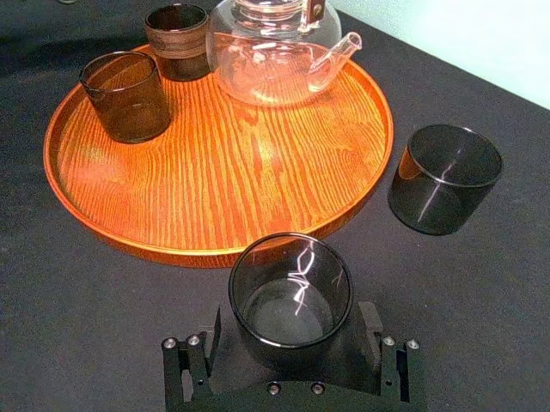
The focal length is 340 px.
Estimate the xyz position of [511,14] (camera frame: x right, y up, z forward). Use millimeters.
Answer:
(246, 207, 352)

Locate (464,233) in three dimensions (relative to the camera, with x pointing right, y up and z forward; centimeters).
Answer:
(14.8, -1.8, 26.5)

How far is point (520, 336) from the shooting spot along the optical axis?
0.710 feet

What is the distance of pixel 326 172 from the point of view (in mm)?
301

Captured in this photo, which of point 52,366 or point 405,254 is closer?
point 52,366

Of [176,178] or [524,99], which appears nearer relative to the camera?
[176,178]

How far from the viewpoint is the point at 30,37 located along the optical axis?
46.6 centimetres

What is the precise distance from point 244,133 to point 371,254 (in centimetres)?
17.1

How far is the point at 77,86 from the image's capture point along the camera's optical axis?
36.4cm

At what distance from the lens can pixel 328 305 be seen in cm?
22.3

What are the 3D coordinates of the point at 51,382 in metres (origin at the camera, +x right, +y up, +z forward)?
(-0.136, -0.103, 0.201)

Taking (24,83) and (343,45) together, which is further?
(24,83)

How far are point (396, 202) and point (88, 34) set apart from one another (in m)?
0.478

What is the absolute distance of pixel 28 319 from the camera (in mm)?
225

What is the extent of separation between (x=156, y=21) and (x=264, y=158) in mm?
217

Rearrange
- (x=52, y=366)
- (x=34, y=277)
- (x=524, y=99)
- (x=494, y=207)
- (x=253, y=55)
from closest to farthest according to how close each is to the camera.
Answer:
(x=52, y=366) → (x=34, y=277) → (x=494, y=207) → (x=253, y=55) → (x=524, y=99)

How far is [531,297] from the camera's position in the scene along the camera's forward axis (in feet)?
0.762

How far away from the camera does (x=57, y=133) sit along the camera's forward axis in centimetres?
32.7

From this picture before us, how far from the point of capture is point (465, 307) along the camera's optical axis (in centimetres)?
22.8

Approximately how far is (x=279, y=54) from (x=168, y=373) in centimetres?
27.6

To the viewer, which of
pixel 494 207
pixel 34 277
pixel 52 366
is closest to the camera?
pixel 52 366

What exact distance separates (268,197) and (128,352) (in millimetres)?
151

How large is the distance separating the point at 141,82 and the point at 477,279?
12.10 inches
